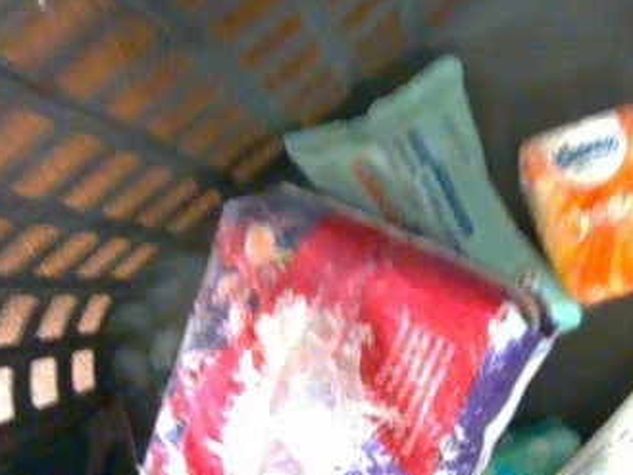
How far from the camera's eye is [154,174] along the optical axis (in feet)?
0.77

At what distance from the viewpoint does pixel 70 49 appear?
0.16m

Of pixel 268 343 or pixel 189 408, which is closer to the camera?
pixel 268 343

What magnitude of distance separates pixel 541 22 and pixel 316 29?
0.13m

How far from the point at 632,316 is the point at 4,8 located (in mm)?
256

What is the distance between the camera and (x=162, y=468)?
10.26 inches

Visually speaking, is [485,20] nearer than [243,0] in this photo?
No

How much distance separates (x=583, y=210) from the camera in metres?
0.25

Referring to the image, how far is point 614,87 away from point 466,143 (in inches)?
3.12

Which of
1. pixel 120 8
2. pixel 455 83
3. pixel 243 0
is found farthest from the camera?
pixel 455 83

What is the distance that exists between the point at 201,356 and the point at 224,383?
0.02 metres

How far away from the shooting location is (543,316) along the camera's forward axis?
0.20m

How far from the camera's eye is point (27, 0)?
140 mm

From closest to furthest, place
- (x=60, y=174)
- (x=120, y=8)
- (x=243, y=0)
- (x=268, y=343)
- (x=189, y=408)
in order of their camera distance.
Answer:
(x=120, y=8) → (x=243, y=0) → (x=60, y=174) → (x=268, y=343) → (x=189, y=408)

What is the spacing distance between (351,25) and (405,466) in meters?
0.15

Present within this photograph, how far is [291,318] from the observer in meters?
0.22

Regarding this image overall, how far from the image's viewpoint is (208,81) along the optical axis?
0.670 ft

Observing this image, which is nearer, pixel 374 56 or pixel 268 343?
pixel 268 343

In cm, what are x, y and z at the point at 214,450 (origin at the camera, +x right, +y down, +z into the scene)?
(-3.6, 7.7, 24.0)

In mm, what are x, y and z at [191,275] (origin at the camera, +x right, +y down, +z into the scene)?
(-56, 18, 307)

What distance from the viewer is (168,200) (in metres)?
0.26

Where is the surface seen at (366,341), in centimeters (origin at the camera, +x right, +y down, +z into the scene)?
(1.7, 3.3, 20.4)
